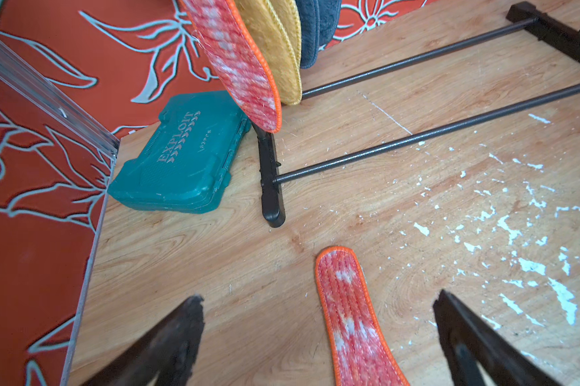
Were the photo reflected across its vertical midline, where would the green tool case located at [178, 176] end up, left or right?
right
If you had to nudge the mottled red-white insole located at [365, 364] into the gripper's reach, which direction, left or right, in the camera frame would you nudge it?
left
